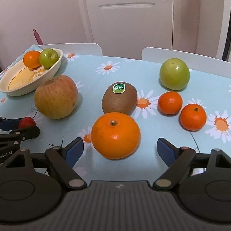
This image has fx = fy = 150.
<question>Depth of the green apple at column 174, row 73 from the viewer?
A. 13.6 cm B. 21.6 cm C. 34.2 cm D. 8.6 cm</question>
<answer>B</answer>
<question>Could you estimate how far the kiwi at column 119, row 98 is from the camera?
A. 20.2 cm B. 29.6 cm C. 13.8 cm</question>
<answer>A</answer>
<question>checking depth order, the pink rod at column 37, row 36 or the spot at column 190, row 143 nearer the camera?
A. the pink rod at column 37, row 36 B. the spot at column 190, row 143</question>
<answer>B</answer>
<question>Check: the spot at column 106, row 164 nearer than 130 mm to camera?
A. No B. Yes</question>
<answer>A</answer>
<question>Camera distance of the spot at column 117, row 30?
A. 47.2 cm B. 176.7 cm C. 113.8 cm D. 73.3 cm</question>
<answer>C</answer>
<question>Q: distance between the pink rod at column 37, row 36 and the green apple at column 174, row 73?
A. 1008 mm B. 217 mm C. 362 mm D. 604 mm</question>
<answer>D</answer>
